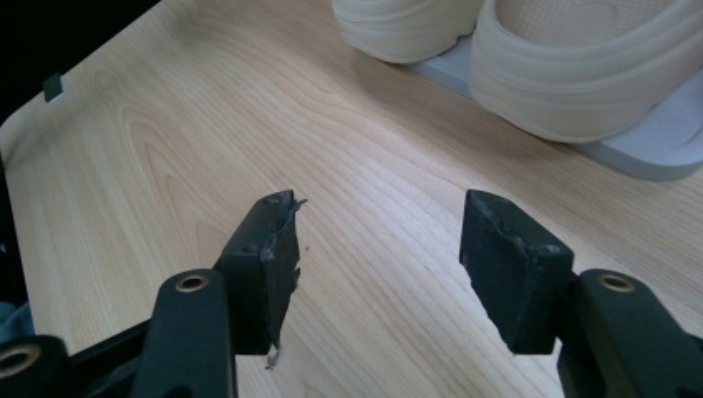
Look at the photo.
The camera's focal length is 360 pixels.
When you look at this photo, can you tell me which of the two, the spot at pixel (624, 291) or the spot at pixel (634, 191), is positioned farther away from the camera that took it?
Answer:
the spot at pixel (634, 191)
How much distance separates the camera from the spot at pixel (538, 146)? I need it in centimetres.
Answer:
19 cm
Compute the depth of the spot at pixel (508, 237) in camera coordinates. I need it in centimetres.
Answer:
8 cm
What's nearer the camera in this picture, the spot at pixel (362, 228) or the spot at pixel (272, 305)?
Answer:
the spot at pixel (272, 305)
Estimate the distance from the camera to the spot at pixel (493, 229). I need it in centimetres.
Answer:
8 cm
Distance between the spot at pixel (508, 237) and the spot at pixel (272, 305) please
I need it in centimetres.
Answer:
5 cm
